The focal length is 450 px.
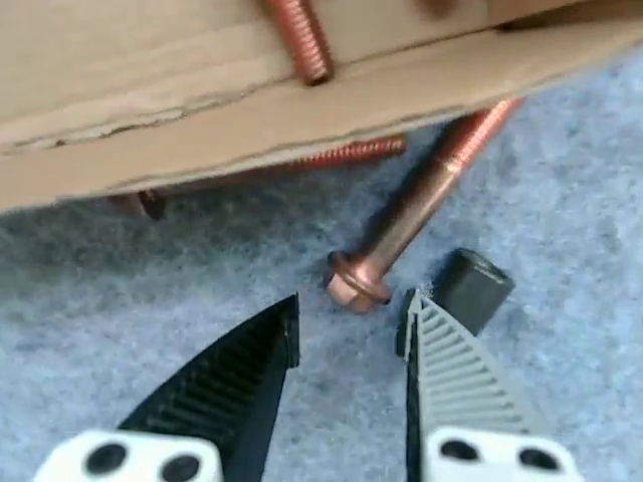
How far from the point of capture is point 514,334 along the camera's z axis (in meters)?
0.14

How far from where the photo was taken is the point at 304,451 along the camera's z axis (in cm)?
15.1

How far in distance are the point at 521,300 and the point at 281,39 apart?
97 mm

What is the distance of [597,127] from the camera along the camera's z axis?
0.380 ft

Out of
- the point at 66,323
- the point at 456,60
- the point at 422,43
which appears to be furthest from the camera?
the point at 66,323

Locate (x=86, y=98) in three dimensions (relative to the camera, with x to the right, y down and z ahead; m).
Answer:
(-0.058, -0.035, 0.112)

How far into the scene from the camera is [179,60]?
0.11 m

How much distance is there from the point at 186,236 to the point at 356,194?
0.05 metres

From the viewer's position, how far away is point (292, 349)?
0.390 ft

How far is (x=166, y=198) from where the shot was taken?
12.0cm

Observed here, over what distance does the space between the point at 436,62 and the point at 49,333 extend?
0.425ft

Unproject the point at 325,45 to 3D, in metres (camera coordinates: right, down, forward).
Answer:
(0.001, -0.043, 0.100)

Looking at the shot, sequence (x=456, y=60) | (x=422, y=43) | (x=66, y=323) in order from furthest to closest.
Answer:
(x=66, y=323) → (x=422, y=43) → (x=456, y=60)

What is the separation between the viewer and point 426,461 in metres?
0.07

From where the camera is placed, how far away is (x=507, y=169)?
0.393ft

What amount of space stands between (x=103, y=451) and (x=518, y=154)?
0.369 feet

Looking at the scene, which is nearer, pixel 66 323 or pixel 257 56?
pixel 257 56

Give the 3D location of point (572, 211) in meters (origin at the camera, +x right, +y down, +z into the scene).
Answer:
(0.068, -0.008, 0.123)

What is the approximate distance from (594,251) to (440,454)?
0.280 ft

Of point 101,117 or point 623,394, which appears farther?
point 623,394

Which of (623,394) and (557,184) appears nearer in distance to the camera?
(557,184)

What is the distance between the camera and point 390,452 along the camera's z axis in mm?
151

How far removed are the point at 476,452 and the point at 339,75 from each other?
0.08 m
